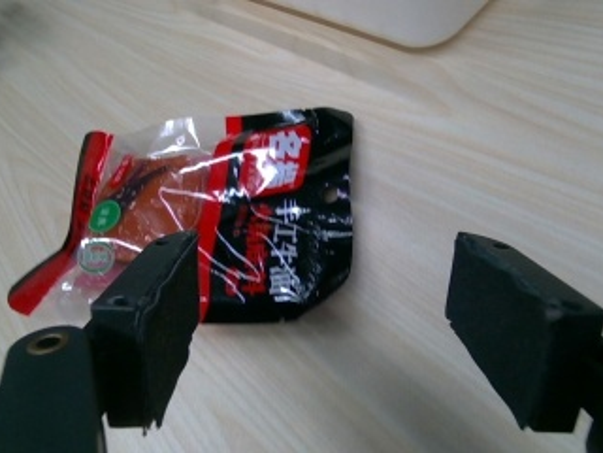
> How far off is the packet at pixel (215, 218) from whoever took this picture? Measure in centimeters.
The camera is 18.7 centimeters from the packet at pixel (215, 218).
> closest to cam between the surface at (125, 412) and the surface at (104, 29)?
The surface at (125, 412).
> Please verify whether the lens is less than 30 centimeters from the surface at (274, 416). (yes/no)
Yes.
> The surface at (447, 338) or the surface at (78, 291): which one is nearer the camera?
The surface at (447, 338) is closer.
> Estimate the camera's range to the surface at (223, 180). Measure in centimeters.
That's 19.7 centimeters.
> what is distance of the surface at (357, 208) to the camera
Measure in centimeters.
18.9 centimeters from the camera.
